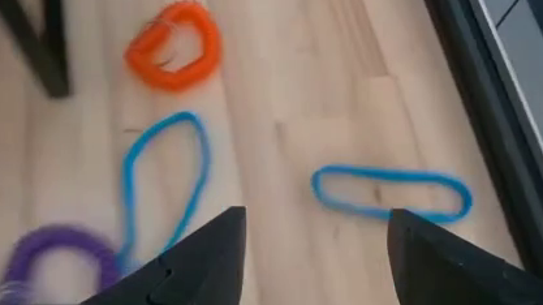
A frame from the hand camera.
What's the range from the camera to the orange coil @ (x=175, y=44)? I'd say 22.6 centimetres.
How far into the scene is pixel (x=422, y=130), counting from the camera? It's roughly 22.5 centimetres from the lens.
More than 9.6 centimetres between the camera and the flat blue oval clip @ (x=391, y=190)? Yes
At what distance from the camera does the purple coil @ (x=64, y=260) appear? Somewhere near 18.2 centimetres.
